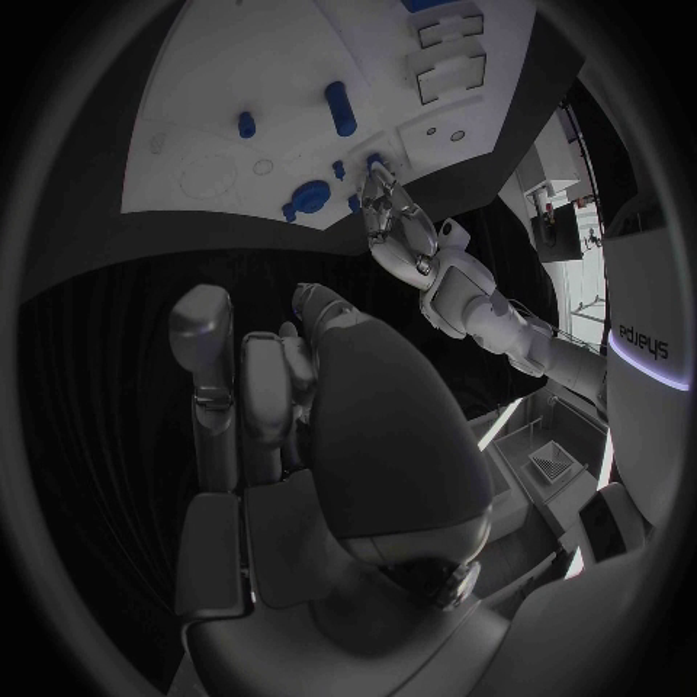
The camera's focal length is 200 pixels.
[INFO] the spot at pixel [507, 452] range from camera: 1972 millimetres
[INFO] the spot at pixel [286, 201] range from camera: 267 millimetres
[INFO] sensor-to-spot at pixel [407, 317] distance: 1086 millimetres
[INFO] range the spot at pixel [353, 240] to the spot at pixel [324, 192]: 386 millimetres
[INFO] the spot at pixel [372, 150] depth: 199 millimetres
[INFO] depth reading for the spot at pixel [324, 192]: 259 millimetres
